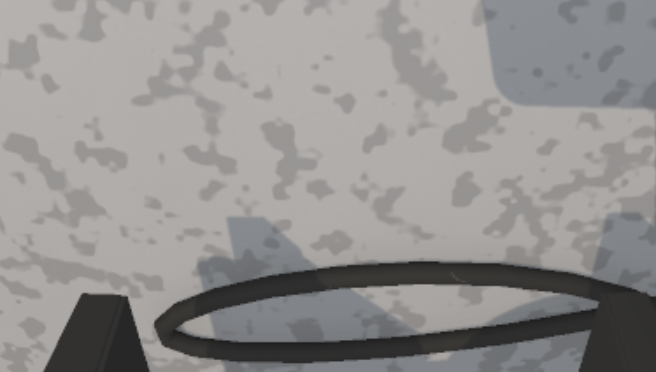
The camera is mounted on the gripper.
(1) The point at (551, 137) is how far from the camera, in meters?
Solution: 0.131 m
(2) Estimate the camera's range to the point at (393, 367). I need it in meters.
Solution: 0.174 m
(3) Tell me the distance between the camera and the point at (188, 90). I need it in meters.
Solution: 0.126 m
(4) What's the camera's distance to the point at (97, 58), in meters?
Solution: 0.122 m
